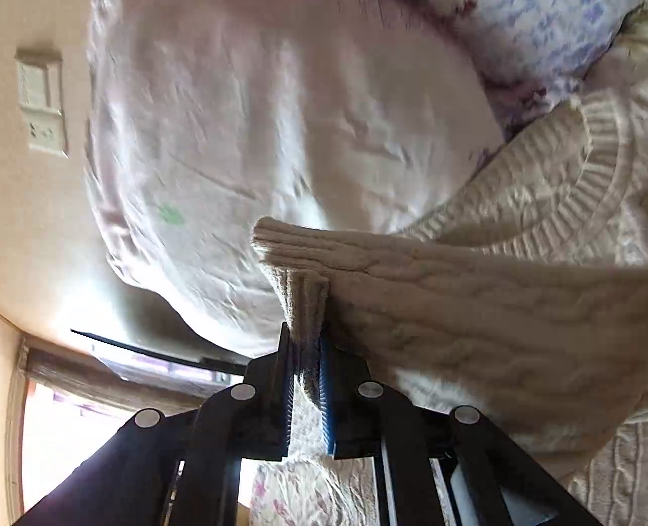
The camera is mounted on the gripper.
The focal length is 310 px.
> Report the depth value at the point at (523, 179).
Looks like 16.1 cm.
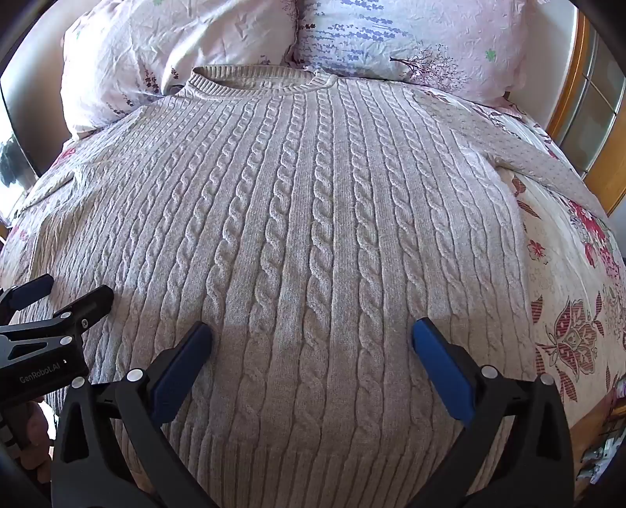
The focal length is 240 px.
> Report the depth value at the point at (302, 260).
Looks like 12.7 cm.
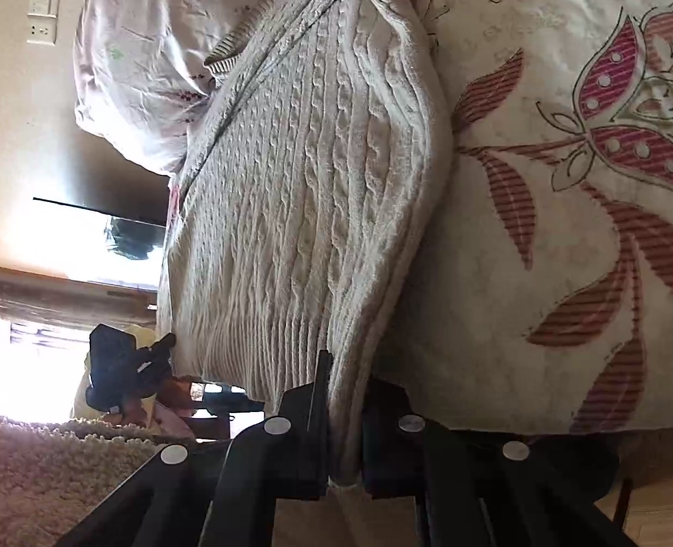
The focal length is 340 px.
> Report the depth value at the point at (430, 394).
Looks like 9.6 cm.
